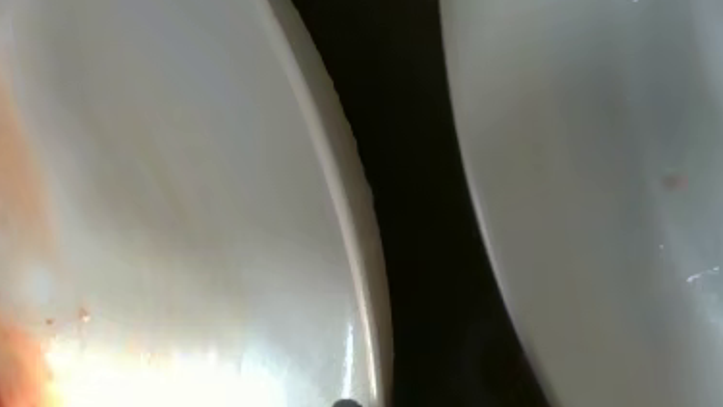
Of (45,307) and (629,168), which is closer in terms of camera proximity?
(629,168)

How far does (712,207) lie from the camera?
6.2cm

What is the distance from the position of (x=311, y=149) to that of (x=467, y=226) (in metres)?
0.025

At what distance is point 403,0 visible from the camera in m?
0.084

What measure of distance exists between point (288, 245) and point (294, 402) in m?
0.027

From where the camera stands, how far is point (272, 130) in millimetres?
94

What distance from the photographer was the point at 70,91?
0.111 m

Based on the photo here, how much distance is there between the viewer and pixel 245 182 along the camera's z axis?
98 mm

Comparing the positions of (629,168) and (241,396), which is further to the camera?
(241,396)

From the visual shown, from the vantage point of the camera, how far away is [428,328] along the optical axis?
94mm

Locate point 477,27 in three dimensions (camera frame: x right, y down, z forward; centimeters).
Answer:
(1.4, -2.2, 7.8)

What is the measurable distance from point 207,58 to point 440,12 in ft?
0.120

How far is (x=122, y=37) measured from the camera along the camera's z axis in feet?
0.334

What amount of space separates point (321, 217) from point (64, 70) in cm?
5.6

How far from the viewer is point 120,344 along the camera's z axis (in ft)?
0.400

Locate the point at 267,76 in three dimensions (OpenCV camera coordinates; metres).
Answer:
(-0.014, -0.019, 0.092)

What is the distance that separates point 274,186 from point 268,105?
0.040ft

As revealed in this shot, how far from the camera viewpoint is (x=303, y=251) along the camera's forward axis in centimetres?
9.6

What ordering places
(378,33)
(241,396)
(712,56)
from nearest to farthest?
(712,56) → (378,33) → (241,396)

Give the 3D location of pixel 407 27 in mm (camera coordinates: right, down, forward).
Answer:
(6, -24, 84)

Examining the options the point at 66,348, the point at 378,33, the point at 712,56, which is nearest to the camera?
the point at 712,56
